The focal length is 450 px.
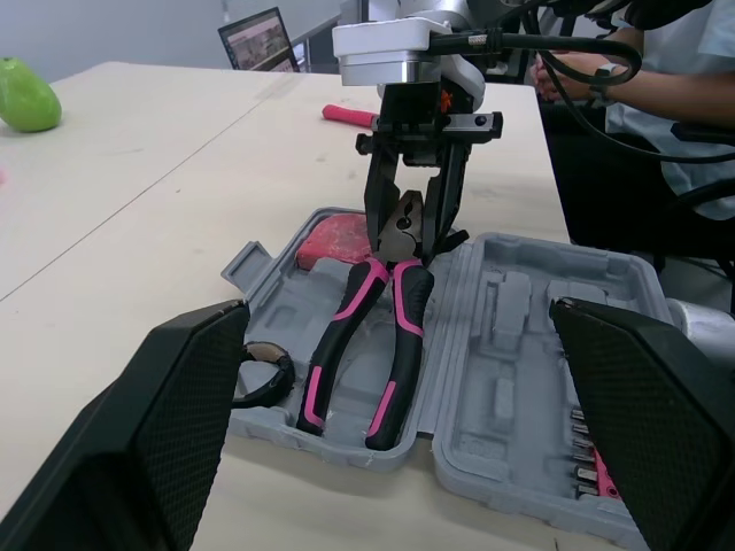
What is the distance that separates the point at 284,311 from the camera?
0.285 meters

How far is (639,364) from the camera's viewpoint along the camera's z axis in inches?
2.77

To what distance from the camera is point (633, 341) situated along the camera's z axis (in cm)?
7.2

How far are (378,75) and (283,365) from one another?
153 millimetres

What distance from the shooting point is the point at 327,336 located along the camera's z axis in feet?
0.792

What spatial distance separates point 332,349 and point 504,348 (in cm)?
9.9

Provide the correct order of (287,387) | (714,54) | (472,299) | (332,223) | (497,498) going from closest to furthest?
(497,498), (287,387), (472,299), (332,223), (714,54)

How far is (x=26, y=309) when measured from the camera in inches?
12.12

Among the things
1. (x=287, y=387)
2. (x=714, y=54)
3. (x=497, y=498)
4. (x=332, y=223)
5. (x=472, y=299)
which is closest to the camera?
(x=497, y=498)

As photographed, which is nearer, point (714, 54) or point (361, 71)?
point (361, 71)

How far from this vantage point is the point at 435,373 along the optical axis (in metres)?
0.239

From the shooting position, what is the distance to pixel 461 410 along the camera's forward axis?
22.6cm

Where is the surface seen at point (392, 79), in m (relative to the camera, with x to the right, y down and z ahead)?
(0.012, -0.090, 0.205)

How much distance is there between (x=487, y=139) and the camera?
24.9 cm

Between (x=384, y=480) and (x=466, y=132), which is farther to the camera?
(x=466, y=132)

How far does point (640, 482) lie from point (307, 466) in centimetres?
17.0

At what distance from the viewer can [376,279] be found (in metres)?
0.255

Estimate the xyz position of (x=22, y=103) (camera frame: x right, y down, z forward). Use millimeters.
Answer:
(-424, -215, 554)

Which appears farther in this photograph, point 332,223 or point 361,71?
point 332,223

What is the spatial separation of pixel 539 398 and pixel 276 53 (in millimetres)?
1053

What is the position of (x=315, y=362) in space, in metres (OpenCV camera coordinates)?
(-0.026, 0.044, 0.234)

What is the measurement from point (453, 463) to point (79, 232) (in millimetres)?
361

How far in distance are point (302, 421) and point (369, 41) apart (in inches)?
7.06
